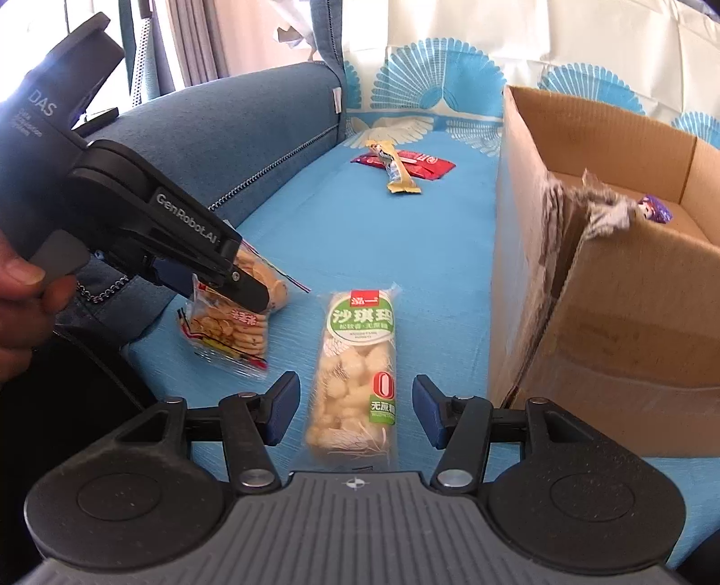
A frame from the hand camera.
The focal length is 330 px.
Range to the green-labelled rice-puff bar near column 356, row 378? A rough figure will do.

I'd say 14 centimetres.

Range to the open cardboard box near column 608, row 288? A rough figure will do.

I'd say 8 centimetres.

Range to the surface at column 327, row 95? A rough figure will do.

I'd say 51 centimetres.

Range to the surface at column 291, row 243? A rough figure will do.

I'd say 31 centimetres.

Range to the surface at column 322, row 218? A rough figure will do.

I'd say 34 centimetres.

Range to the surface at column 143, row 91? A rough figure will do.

I'd say 56 centimetres.

